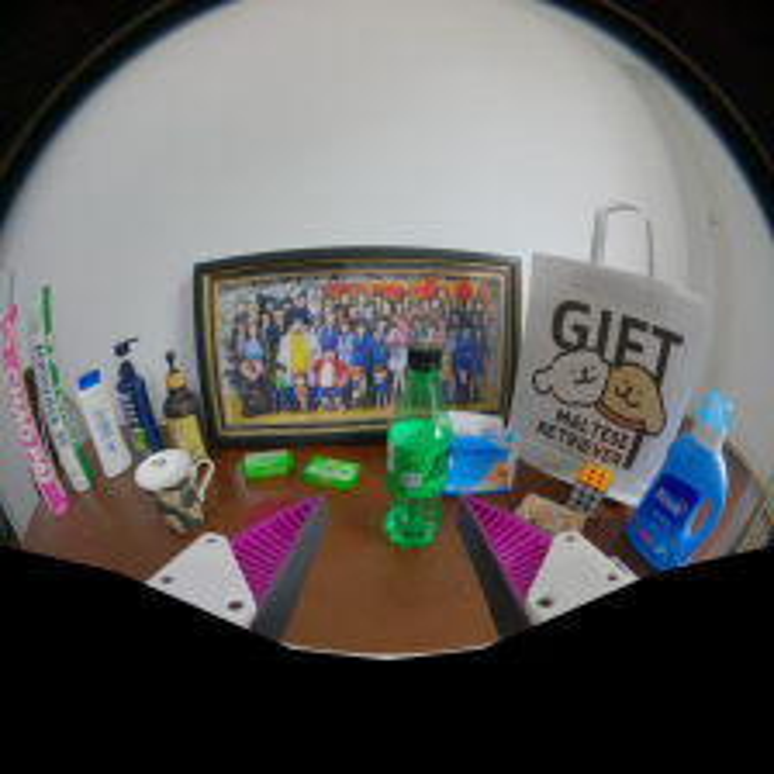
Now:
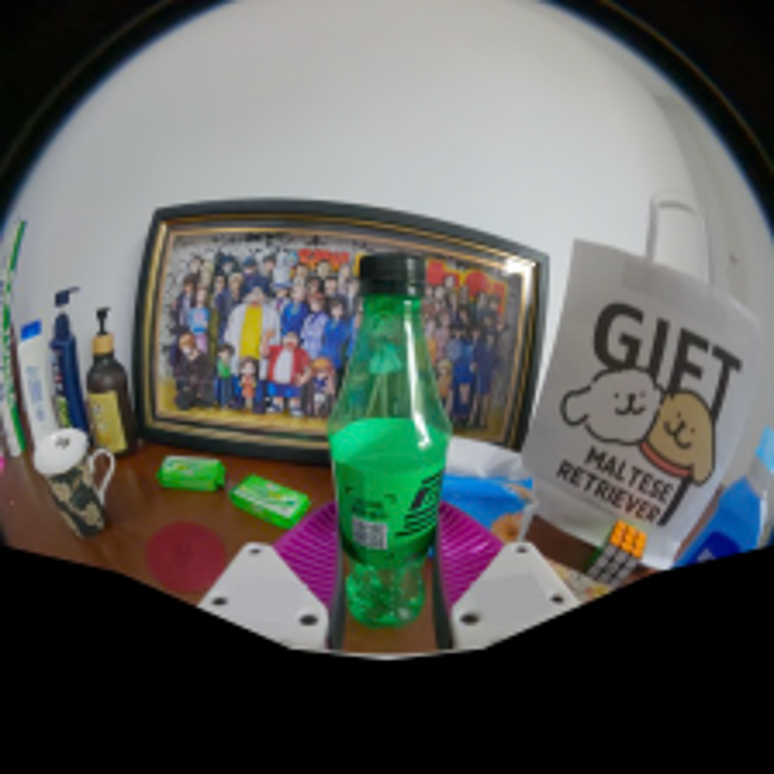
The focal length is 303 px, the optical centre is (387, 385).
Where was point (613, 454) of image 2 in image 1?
[576, 413]
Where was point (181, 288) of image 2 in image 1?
[232, 326]
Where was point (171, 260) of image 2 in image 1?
[218, 304]
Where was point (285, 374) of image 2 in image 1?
[328, 381]
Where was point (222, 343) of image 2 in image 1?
[276, 364]
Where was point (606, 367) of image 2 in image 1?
[562, 350]
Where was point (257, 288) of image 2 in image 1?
[298, 319]
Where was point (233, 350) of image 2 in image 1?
[285, 368]
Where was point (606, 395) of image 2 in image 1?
[565, 370]
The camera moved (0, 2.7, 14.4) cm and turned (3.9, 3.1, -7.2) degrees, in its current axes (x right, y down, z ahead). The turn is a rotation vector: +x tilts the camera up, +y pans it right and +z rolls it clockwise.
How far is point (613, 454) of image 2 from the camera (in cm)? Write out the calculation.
Match in image 1: (576, 413)
Lens distortion: too large to triangulate
Depth by eye ≈ 26.9 cm
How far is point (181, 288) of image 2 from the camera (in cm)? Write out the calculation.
Match in image 1: (232, 326)
Lens distortion: too large to triangulate
Depth by eye ≈ 33.7 cm
